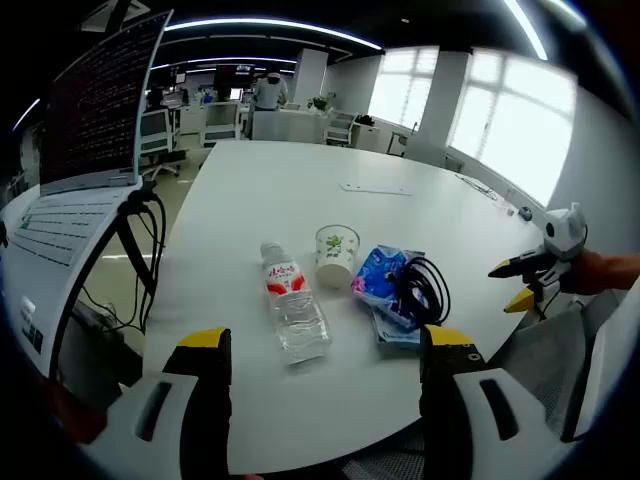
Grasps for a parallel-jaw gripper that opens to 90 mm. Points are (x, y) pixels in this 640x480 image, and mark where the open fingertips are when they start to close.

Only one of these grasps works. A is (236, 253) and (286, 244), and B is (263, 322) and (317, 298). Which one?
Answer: B

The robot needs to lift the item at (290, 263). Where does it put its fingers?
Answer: [[256, 301], [311, 286]]

